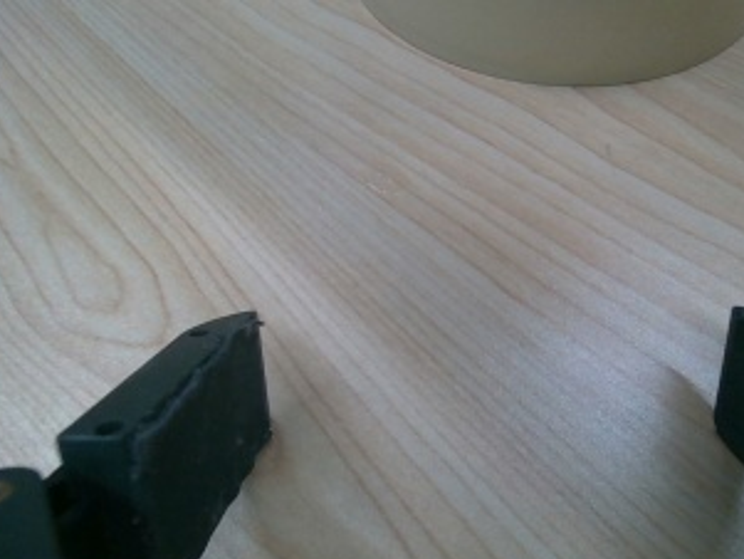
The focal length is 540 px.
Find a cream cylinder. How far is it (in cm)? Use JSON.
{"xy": [559, 30], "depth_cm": 13.1}
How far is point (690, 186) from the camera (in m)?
0.127
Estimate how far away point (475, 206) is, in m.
0.124
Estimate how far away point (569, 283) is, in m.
0.115
